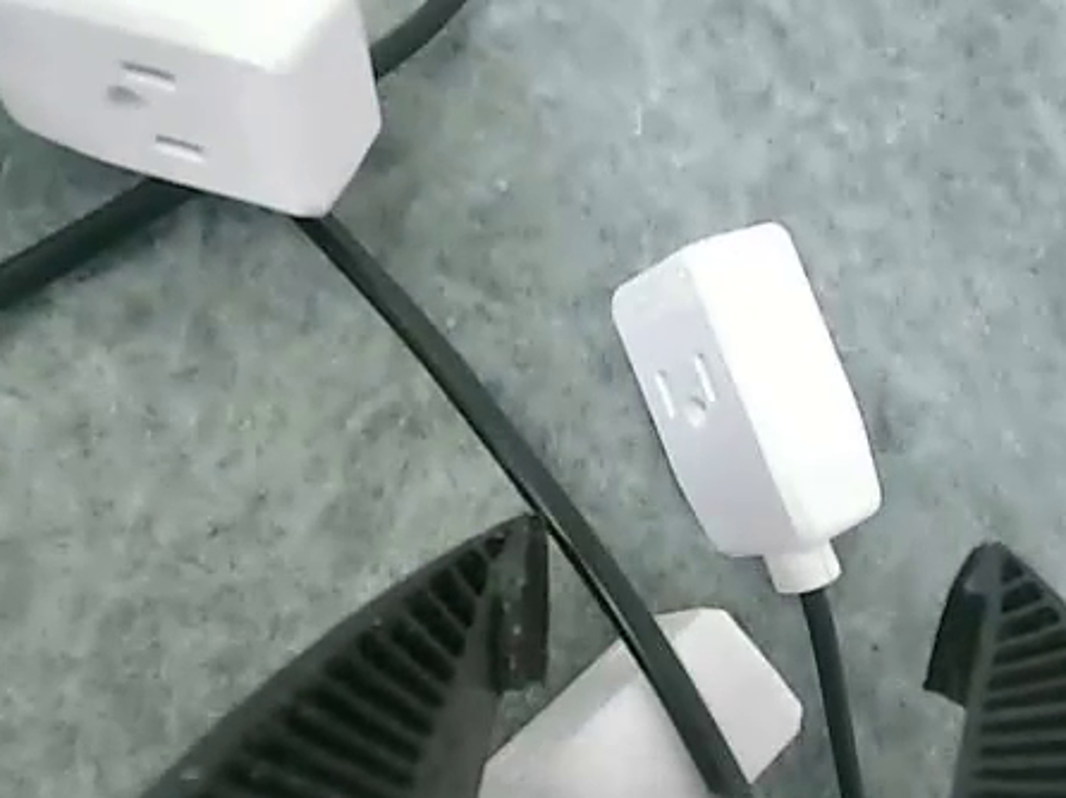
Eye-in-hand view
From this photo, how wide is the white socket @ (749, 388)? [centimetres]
3.2

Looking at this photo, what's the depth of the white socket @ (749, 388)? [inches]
6.3

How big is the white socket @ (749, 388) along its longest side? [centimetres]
5.8

